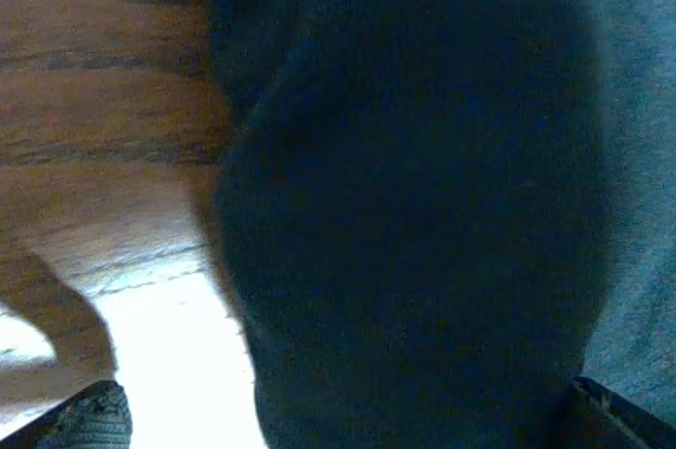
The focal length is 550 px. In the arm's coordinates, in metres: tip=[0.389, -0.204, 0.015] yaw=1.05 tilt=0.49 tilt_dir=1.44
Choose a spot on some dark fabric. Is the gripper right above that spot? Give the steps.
Dark fabric: at (499, 72)
Spot straight below the gripper: (334, 401)
Error right in the image ≈ 0.026 m
Error up in the image ≈ 0.057 m
Image right, in the arm's axes = (cos(yaw), sin(yaw)) = (cos(1.05), sin(1.05)) = (0.498, 0.867)
Image up, in the arm's axes = (-sin(yaw), cos(yaw)) = (-0.867, 0.498)
Move = error right · image right + error up · image up = 0.026 · (0.498, 0.867) + 0.057 · (-0.867, 0.498) = (-0.036, 0.051) m
Target = tip + move = (0.389, -0.204) + (-0.036, 0.051) = (0.353, -0.153) m
Length of the move = √((-0.036)² + 0.051²) = 0.062 m
Lined up (within 0.02 m)? 0.062 ≥ 0.02, so no
